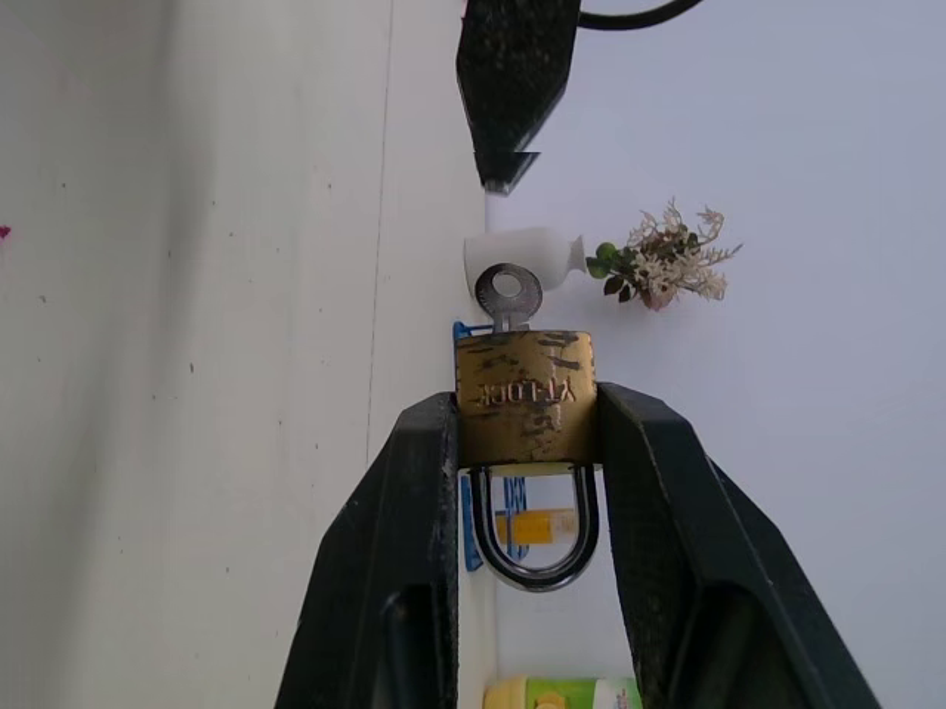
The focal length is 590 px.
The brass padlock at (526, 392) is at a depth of 9.7 cm.
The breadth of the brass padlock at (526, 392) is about 2.3 cm.
